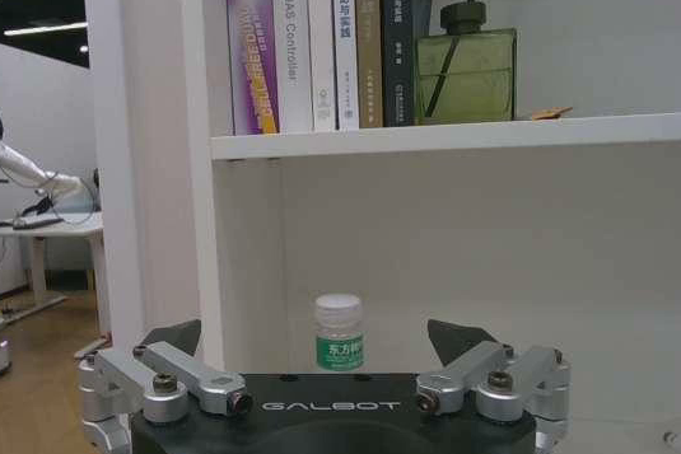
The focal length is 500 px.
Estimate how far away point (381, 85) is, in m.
0.412
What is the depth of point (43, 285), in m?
3.677
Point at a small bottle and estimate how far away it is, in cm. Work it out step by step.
Pixel: (340, 313)
Edge pixels: (317, 332), (362, 332)
Size in pixels = 362 - 317 = 45 px
True size ≈ 3.8 cm
Distance from the camera = focal length * true size / size in pixels = 500 * 3.8 / 45 = 42.2 cm
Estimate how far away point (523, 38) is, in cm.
55.2
